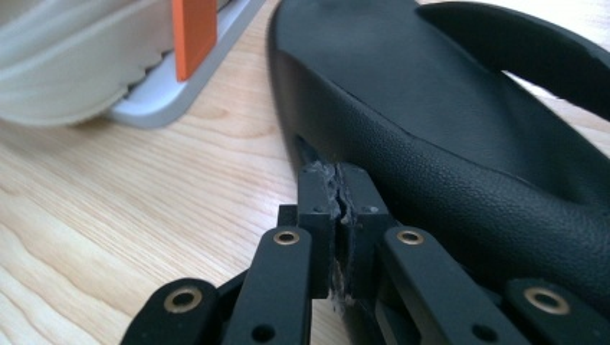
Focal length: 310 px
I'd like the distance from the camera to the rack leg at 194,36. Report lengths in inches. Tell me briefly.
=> It's 7.1 inches away.
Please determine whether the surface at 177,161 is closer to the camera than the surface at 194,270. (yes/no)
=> No
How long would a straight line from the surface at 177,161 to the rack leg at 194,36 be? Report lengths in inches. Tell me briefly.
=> It comes to 2.9 inches.
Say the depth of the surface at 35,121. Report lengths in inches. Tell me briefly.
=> It's roughly 6.5 inches from the lens.
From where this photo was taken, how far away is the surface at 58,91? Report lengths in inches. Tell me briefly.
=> The camera is 6.3 inches from the surface at 58,91.
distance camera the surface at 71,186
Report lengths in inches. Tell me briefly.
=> Roughly 6.9 inches from the viewpoint.
